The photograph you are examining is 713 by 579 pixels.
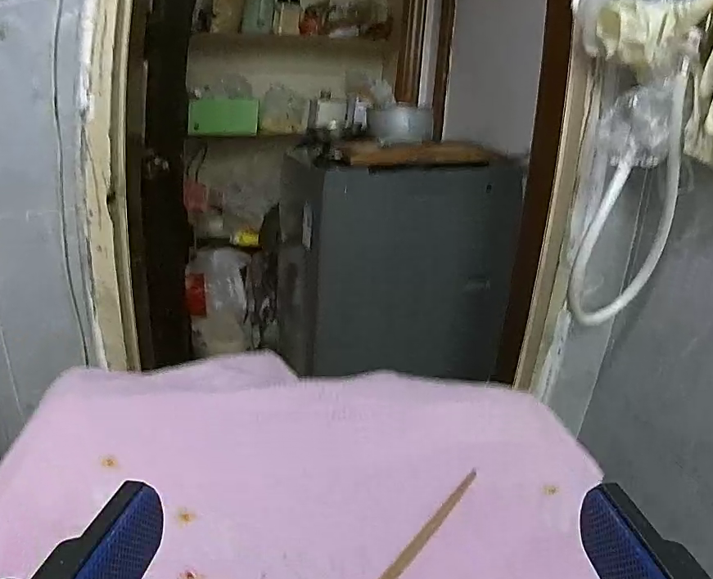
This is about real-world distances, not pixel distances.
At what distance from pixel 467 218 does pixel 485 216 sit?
4.8cm

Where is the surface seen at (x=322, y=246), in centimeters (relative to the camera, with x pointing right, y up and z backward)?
(-7.2, 9.0, -105.5)

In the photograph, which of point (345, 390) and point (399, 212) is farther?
point (399, 212)

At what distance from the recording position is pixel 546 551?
288 millimetres

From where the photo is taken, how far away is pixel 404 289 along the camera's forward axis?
3.741ft

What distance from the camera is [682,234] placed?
651mm

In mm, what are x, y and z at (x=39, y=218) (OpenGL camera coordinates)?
(-430, 107, -585)

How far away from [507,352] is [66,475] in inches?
32.10

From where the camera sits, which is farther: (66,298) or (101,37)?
(66,298)

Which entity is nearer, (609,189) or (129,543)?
(129,543)

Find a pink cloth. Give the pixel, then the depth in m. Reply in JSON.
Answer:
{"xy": [299, 461], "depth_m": 0.353}

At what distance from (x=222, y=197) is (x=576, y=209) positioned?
1.399m

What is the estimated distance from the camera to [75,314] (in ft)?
2.109

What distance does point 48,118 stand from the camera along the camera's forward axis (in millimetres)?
544

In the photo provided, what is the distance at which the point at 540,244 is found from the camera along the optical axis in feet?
2.686

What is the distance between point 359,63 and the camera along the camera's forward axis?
6.110 feet

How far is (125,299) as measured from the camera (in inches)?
27.06

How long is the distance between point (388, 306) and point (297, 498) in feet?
2.744
